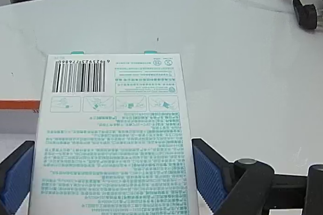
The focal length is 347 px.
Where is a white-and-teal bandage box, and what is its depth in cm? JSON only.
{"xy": [116, 137], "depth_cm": 13.4}
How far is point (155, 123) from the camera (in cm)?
13.7
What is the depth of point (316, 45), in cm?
40.6
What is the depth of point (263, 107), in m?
0.341
